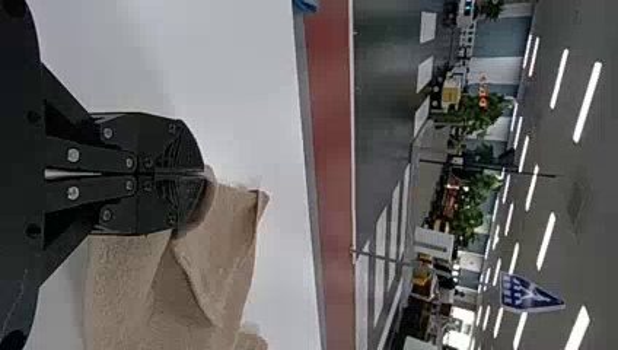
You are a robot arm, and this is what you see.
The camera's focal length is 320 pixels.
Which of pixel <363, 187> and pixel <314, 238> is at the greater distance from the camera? pixel <363, 187>
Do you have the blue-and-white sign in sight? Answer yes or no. yes
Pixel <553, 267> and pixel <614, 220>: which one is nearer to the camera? pixel <614, 220>
